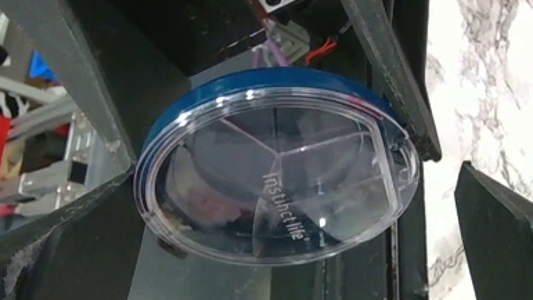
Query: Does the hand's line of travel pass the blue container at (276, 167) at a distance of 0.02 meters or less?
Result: yes
